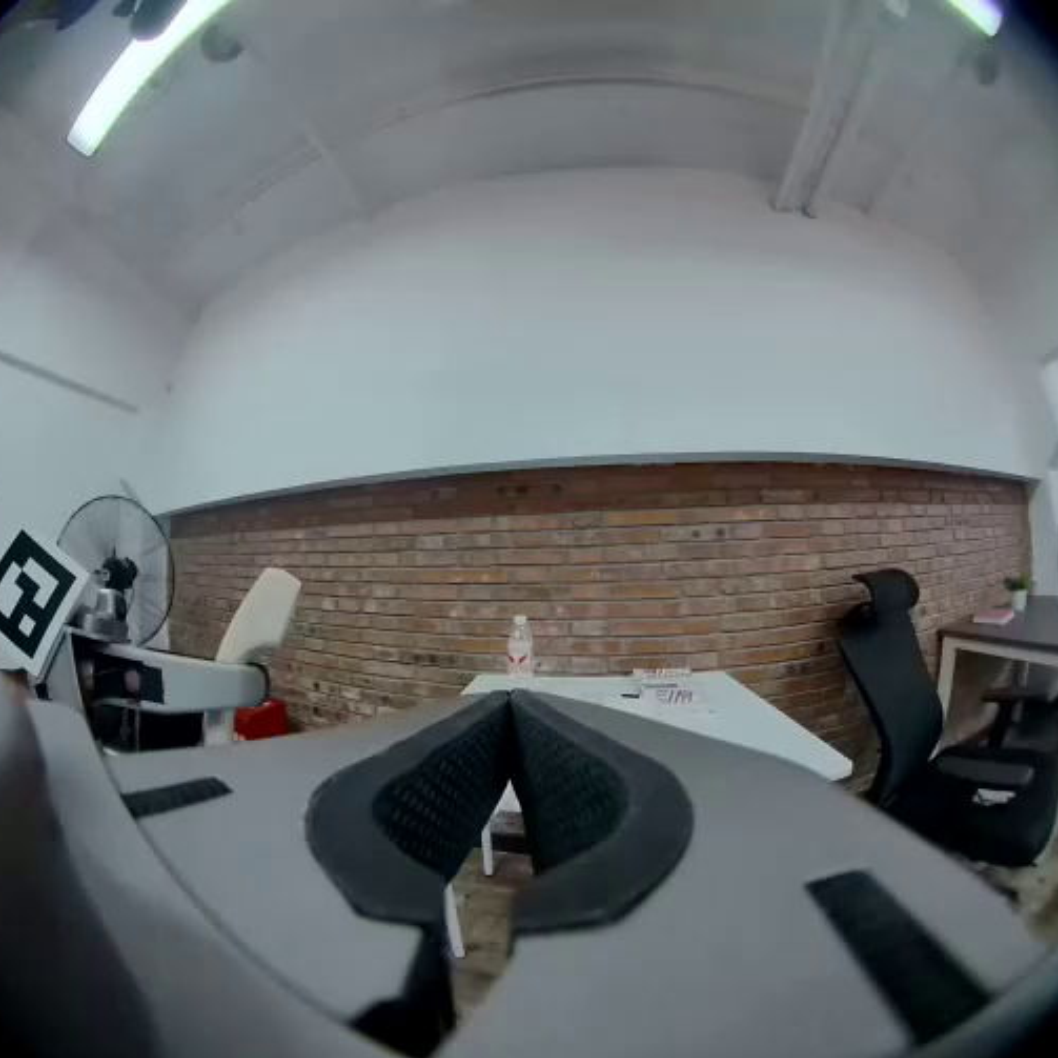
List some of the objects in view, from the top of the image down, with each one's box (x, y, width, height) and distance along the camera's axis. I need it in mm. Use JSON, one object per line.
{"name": "white chair", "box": [204, 568, 97, 177], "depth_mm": 179}
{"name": "clear plastic bottle", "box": [507, 614, 27, 65], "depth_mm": 801}

